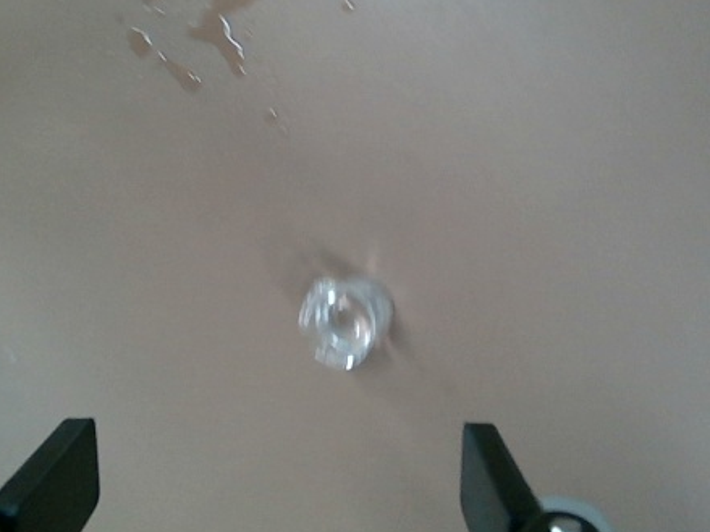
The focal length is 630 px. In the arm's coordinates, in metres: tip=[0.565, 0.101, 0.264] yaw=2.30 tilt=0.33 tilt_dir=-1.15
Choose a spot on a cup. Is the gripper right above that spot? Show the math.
Cup: pixel (343, 319)
Where the gripper would land: (432, 290)
Gap right in the picture ~ -0.061 m
Gap up in the picture ~ -0.022 m
Picture right, in the arm's axes = (cos(yaw), sin(yaw)) = (cos(2.30), sin(2.30)) = (-0.666, 0.746)
Picture up, in the arm's axes = (-sin(yaw), cos(yaw)) = (-0.746, -0.666)
Move = gap right * picture right + gap up * picture up = -0.061 * (-0.666, 0.746) + (-0.022) * (-0.746, -0.666) = (0.057, -0.031) m
Goal = tip + move = (0.565, 0.101) + (0.057, -0.031) = (0.622, 0.070) m
Distance to move = sqrt(0.057**2 + (-0.031)**2) = 0.065 m
Lined up (within 0.02 m)? 0.065 >= 0.02, so no
